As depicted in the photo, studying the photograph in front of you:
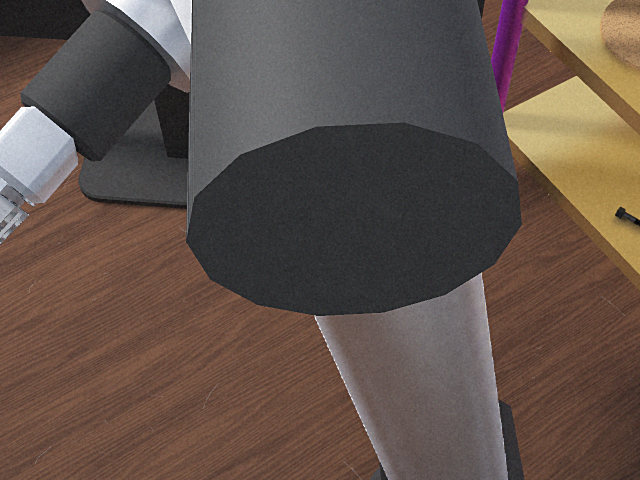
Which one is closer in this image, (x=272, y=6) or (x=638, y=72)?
(x=272, y=6)

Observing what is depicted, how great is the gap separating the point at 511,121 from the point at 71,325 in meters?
0.47

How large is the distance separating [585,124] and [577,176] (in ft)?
0.22

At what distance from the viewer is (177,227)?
2.892 ft

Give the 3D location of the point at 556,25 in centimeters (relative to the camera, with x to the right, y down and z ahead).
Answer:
(19.9, -18.0, 78.3)

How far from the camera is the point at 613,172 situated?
2.917 feet

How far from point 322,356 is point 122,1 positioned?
42.8 cm

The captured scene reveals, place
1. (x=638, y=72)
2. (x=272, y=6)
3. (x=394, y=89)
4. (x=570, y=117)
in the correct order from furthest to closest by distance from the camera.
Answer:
1. (x=570, y=117)
2. (x=638, y=72)
3. (x=272, y=6)
4. (x=394, y=89)

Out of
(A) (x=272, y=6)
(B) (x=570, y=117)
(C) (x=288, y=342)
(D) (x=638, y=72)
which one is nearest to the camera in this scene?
(A) (x=272, y=6)

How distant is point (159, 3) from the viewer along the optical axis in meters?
0.45

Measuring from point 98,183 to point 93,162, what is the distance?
27 mm

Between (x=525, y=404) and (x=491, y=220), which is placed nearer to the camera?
(x=491, y=220)

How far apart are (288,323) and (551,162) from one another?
0.30 metres

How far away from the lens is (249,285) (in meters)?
0.29

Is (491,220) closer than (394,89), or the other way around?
(394,89)

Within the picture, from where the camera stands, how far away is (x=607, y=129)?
3.015 ft

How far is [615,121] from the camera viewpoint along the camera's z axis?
0.93 meters

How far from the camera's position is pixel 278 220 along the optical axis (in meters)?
0.27

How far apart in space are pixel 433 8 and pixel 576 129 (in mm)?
690

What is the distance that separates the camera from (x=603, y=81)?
748 mm

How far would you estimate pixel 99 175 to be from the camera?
90.5 centimetres

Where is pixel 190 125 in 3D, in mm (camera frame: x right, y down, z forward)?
(-40, -36, 290)

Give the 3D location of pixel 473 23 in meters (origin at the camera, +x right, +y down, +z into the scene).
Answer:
(0.047, -0.066, 0.284)
